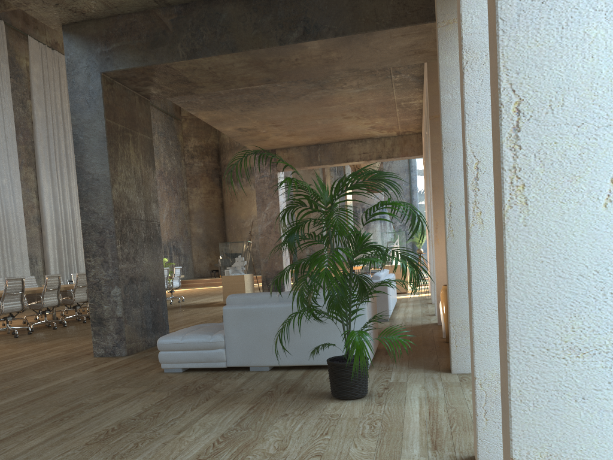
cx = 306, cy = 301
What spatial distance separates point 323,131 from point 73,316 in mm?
6704

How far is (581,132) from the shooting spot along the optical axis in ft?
4.44

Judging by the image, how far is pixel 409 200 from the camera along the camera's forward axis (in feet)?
62.7

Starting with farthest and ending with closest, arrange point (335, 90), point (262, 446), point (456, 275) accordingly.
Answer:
point (335, 90)
point (456, 275)
point (262, 446)

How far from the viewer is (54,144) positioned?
701 inches

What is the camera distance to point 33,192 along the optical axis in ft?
55.7

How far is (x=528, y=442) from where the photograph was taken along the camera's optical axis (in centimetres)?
145

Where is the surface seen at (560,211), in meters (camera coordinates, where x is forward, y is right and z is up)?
(1.38, 0.67, 0.24)

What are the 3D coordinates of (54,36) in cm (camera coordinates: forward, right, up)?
(1833, -877, 921)

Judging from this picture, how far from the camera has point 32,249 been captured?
55.1 feet

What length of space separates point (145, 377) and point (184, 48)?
11.7 ft

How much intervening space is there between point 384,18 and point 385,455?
14.7 ft

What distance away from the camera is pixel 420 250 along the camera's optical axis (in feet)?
44.5

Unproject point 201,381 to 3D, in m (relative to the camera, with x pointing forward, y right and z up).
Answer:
(4.63, -0.93, -0.70)

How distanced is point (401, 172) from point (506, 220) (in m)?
18.4

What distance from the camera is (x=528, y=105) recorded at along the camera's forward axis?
1374mm

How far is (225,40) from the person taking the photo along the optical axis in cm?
564

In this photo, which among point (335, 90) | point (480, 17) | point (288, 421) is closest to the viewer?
point (480, 17)

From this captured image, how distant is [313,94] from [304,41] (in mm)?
3769

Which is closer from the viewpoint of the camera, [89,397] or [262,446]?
[262,446]

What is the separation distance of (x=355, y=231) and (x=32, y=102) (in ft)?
55.9

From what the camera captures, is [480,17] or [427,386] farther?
[427,386]
